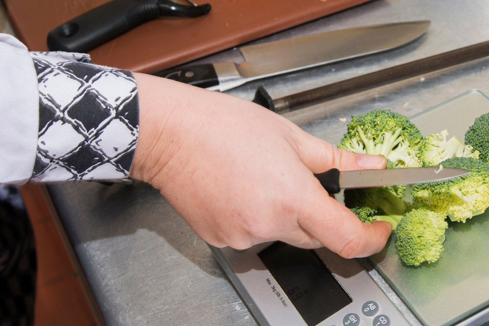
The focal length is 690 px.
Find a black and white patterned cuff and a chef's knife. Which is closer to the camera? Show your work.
Black and white patterned cuff: at (83, 118), depth ≈ 34.8 cm
Chef's knife: at (298, 53), depth ≈ 52.8 cm
Compare the depths: 34.8 < 52.8
Closer: black and white patterned cuff
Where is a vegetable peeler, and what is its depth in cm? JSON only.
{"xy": [121, 16], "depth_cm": 53.5}
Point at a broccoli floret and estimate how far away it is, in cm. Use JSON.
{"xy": [464, 189], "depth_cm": 36.3}
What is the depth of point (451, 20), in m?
0.576
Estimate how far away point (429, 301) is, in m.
0.359
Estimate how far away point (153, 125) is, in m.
0.360
